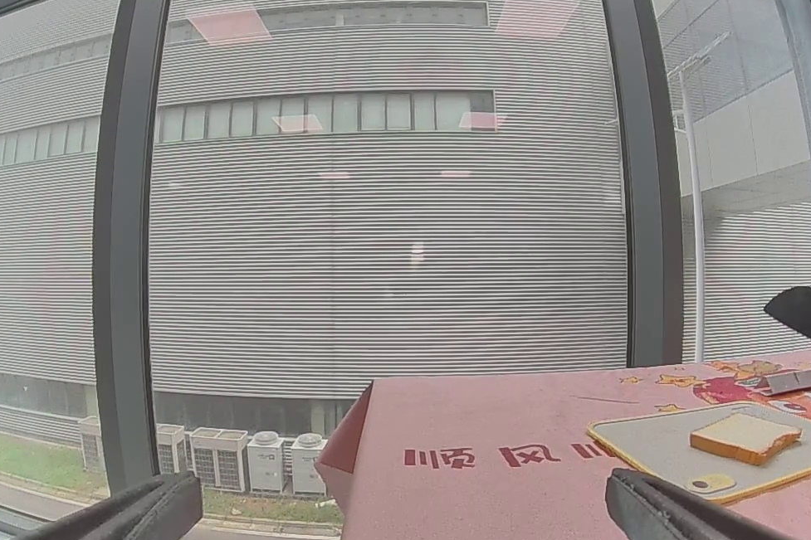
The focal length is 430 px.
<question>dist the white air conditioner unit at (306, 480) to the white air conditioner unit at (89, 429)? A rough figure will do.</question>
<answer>71 cm.</answer>
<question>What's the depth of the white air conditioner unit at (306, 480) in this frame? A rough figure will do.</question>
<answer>117 cm.</answer>
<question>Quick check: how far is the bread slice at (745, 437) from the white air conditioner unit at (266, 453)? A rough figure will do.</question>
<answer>117 cm.</answer>
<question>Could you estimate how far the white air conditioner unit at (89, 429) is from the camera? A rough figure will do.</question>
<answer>113 cm.</answer>
